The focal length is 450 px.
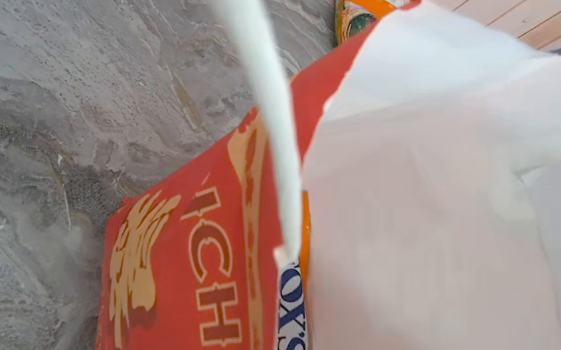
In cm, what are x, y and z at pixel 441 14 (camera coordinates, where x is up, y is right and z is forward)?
(4.4, 4.6, 12.8)

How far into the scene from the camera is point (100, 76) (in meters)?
0.337

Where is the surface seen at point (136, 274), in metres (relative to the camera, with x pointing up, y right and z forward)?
(-0.033, -0.053, 0.162)

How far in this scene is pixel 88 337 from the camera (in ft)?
0.940

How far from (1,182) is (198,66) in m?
0.182

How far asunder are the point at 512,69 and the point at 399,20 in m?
0.072

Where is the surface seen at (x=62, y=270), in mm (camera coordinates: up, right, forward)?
(-57, -142, 288)

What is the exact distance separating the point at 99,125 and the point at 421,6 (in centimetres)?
26.9

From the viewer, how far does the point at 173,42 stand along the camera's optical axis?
38.5 cm

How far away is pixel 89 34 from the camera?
34.1 cm

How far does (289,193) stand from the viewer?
8.8 centimetres

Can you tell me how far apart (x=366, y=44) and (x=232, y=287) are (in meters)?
0.067

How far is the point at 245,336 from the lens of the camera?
0.333ft

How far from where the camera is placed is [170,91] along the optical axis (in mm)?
370

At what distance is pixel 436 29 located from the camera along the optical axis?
0.133 meters

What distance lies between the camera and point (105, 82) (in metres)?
0.338
